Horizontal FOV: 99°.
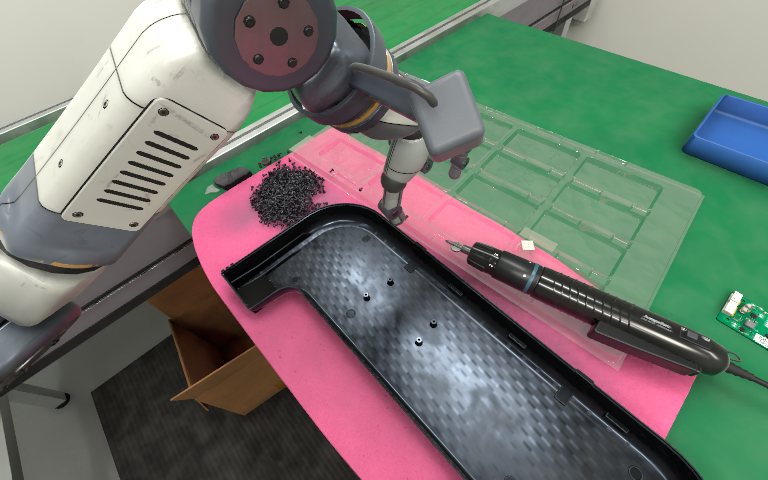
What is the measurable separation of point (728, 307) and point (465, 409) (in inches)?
11.70

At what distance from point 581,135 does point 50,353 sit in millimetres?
921

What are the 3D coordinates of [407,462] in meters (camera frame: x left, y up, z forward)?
(-0.021, -0.196, 0.291)

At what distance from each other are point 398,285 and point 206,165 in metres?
0.379

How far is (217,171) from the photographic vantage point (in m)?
0.534

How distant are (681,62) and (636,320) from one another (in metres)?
1.303

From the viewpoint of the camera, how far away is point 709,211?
0.420 metres

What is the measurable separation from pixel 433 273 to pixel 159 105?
1.003ft

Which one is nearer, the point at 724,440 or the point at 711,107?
the point at 724,440

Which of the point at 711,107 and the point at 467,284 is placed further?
the point at 711,107

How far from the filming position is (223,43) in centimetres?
13.0

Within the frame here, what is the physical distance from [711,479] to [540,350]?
0.514 ft

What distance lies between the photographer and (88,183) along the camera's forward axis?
0.154 meters

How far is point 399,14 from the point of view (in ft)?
2.660

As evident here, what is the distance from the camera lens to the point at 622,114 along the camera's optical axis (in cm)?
53.9

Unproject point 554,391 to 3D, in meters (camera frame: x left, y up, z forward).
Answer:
(-0.161, -0.143, 0.312)

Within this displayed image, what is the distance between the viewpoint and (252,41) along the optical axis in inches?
5.27

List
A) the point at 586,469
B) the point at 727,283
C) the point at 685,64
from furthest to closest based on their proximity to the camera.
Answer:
the point at 685,64, the point at 727,283, the point at 586,469

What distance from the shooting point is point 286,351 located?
0.355m

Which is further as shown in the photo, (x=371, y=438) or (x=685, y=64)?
(x=685, y=64)

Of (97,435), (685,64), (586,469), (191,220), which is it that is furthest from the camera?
(685,64)

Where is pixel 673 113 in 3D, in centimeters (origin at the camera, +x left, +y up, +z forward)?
(-46.6, 20.4, 53.2)

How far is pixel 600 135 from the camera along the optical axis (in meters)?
0.515
